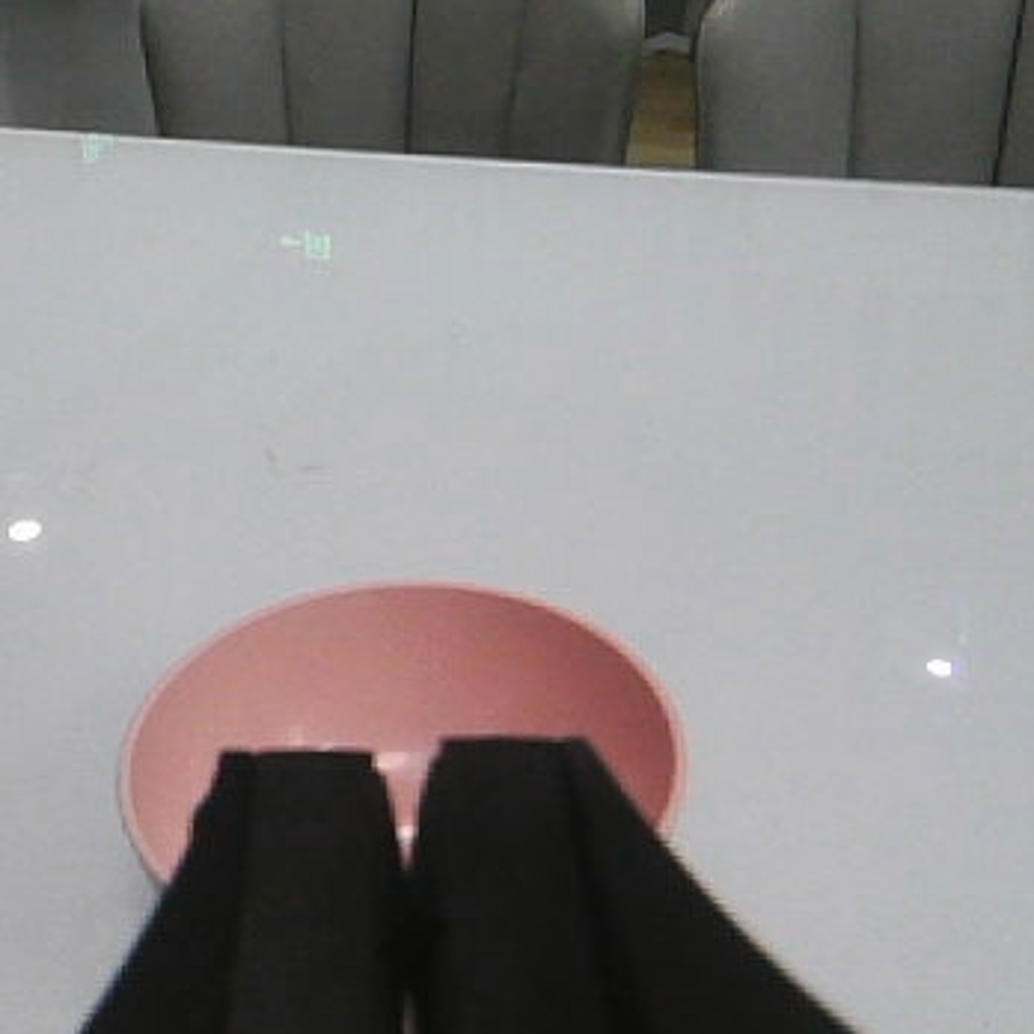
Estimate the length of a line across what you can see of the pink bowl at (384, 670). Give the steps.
True size: about 13.3 cm
Edge pixels: (126, 745), (664, 694)
Apparent size = sqrt((664 - 126)^2 + (745 - 694)^2) = 540 px
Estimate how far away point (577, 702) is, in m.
0.381
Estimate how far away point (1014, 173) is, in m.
1.197
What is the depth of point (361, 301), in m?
0.732
